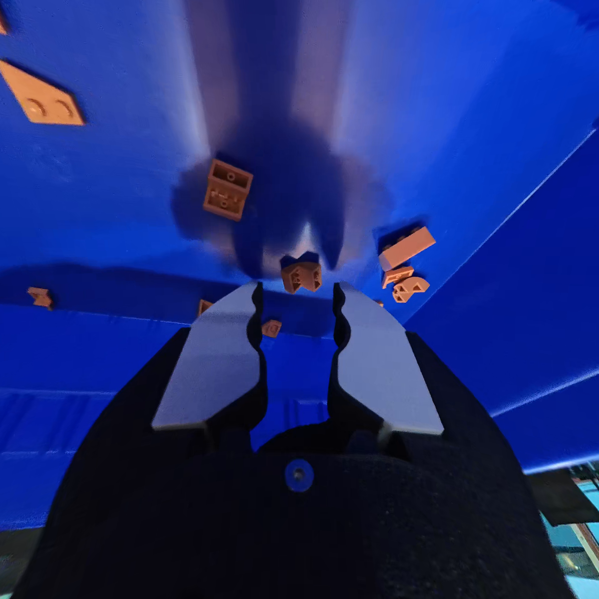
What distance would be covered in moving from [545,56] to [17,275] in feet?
0.808

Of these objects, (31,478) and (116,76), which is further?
(31,478)

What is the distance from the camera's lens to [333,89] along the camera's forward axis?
8.7 centimetres

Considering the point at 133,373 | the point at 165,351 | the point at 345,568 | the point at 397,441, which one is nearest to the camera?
the point at 345,568

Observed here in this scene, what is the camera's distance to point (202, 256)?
5.26 inches

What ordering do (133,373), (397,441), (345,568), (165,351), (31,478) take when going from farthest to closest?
1. (133,373)
2. (31,478)
3. (165,351)
4. (397,441)
5. (345,568)

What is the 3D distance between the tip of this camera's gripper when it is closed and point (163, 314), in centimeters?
9.3

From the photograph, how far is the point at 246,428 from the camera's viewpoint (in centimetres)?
7.4

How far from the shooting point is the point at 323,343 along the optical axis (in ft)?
0.651

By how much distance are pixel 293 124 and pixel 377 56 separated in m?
0.033

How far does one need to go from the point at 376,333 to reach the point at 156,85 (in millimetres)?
113

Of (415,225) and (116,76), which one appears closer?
(116,76)

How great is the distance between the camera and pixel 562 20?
7.9 centimetres

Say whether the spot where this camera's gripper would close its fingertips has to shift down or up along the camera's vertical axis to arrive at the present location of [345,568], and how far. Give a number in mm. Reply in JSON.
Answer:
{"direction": "down", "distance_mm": 50}

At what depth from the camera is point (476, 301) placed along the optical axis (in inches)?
5.67

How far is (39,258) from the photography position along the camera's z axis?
0.126m

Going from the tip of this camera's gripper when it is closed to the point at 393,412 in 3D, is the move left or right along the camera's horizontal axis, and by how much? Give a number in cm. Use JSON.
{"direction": "right", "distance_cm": 2.5}

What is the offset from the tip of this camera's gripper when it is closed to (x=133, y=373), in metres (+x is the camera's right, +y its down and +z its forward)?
(-0.096, 0.051, 0.000)

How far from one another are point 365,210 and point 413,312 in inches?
3.85

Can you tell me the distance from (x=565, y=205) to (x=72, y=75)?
0.634ft

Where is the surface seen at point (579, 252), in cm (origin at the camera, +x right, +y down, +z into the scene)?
(11.7, -1.9, 10.5)

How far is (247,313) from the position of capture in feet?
0.332

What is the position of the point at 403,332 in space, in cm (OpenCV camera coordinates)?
(3.9, 1.2, 9.3)

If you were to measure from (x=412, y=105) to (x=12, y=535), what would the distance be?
939 mm

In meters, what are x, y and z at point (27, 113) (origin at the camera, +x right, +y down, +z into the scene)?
(-0.089, -0.061, 0.082)

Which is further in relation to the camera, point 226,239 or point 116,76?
point 226,239

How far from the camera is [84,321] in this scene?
6.04 inches
